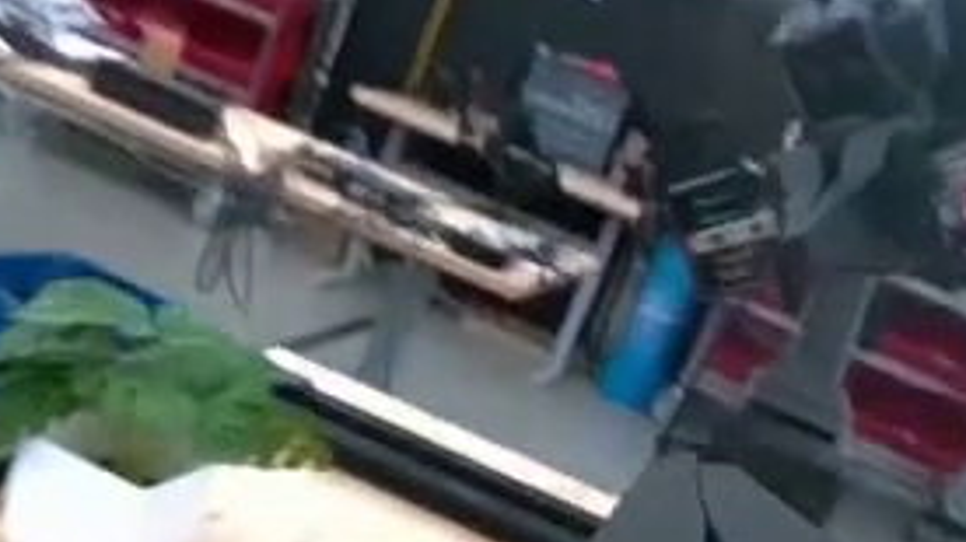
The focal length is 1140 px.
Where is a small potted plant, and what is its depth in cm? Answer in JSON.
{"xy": [138, 407], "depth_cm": 45.9}
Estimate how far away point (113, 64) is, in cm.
226.6
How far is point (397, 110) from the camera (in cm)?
482.4
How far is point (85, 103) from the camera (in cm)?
215.3
